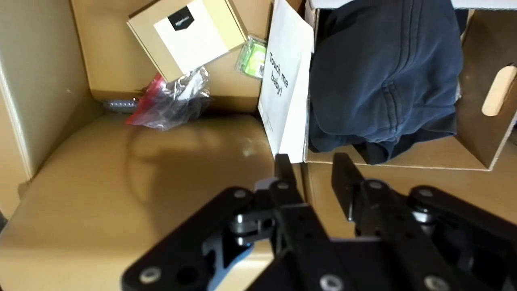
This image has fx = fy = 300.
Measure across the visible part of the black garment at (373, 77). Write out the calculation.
Actual size: about 24.9 cm
Edges: (310, 72), (458, 86)
Apparent size = sqrt((458 - 310)^2 + (86 - 72)^2) = 149 px
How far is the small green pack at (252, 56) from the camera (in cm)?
75.0
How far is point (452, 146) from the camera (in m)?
0.686
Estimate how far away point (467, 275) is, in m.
0.084
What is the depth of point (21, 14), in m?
0.585
